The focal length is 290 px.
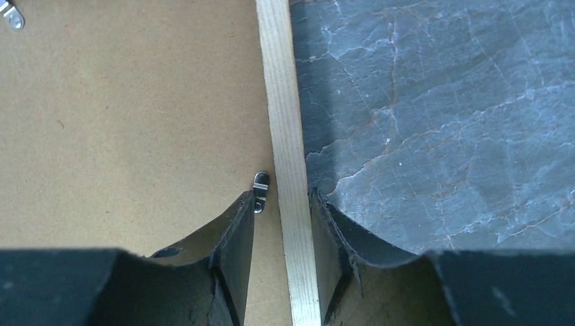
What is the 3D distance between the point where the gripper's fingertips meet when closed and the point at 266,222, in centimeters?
2.3

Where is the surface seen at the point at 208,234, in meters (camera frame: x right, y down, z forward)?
(-0.024, 0.021, 0.089)

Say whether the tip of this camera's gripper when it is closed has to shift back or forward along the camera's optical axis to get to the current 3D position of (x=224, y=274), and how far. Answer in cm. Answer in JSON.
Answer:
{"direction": "back", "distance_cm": 7.9}

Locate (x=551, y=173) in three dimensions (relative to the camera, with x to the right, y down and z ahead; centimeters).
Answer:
(14.3, 0.5, 15.7)

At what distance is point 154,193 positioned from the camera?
0.534 feet

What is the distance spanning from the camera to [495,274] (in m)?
0.032

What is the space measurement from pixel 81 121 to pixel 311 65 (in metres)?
0.127

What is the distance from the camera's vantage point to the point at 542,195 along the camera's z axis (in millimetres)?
159

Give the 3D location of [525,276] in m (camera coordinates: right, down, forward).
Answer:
(0.026, 0.012, 0.032)

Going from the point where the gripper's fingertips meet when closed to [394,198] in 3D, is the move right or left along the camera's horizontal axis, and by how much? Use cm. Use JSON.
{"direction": "right", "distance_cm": 6.2}

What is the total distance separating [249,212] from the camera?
0.118 m

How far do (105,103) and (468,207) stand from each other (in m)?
0.205

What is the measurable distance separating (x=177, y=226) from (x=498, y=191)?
0.587ft

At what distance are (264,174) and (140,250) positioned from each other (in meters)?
0.086

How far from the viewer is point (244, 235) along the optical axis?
4.06 inches

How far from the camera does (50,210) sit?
166 millimetres

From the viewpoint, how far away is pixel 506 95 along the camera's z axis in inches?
5.94

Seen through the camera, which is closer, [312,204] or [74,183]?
[312,204]

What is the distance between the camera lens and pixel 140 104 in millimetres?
154

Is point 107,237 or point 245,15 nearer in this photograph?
point 245,15

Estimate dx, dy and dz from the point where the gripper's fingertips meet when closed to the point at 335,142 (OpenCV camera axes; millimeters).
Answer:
(28, -28, 8)

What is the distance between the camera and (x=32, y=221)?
168 millimetres

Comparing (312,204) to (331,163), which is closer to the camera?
(312,204)

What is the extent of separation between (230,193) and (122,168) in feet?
0.200

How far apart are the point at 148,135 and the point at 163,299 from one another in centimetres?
12.9
